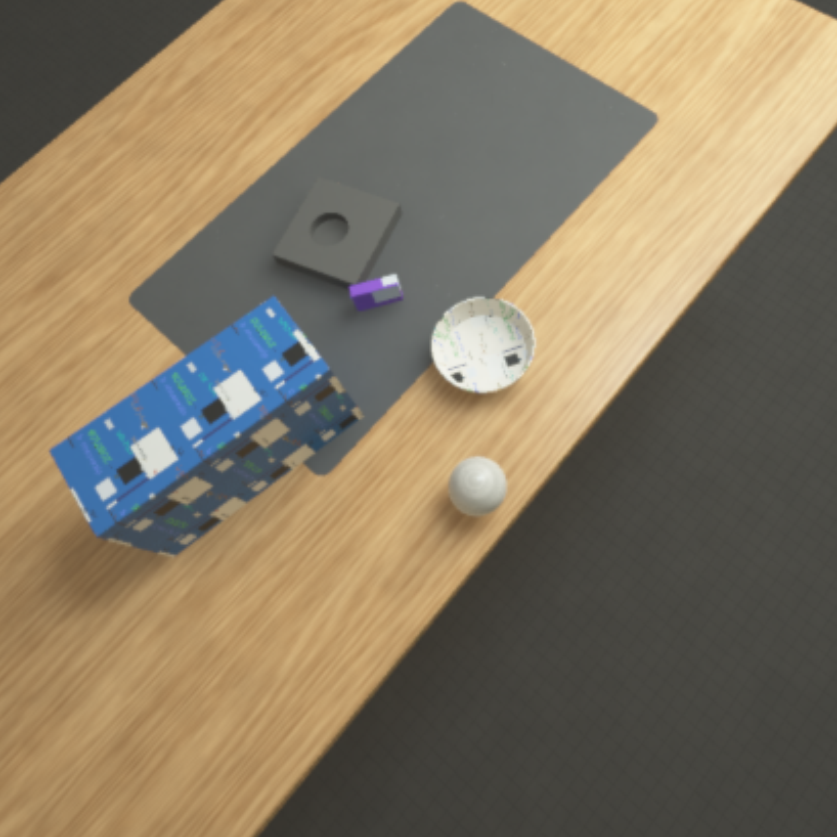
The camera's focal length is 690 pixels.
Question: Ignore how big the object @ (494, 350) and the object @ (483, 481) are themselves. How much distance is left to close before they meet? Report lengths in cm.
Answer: around 7.4 cm

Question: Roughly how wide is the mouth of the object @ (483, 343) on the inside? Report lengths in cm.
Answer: around 11.2 cm

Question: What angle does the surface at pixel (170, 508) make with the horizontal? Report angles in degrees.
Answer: around 90°

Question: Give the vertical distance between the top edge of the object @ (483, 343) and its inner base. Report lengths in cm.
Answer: around 2.6 cm

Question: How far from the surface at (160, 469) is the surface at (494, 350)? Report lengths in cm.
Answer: around 36.7 cm

